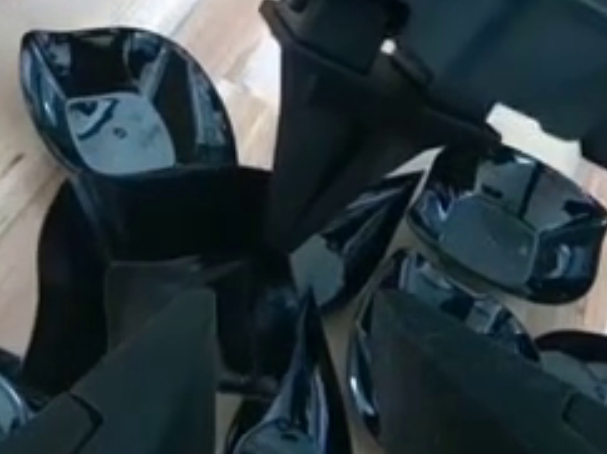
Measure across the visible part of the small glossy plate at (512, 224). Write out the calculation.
Physical size ≈ 8.9 cm
Edge pixels: (421, 188), (597, 254)
Size in pixels = √((597 − 421)² + (254 − 188)²) = 188 px
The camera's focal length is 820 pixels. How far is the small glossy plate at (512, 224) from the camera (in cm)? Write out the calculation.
Depth = focal length × physical size ÷ size in pixels = 820 × 8.9 ÷ 188 = 38.8 cm
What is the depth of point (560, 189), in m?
0.387
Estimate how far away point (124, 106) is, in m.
0.352
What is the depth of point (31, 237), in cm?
33.2
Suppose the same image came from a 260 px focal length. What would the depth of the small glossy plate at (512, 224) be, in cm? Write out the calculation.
Depth = focal length × physical size ÷ size in pixels = 260 × 8.9 ÷ 188 = 12.3 cm
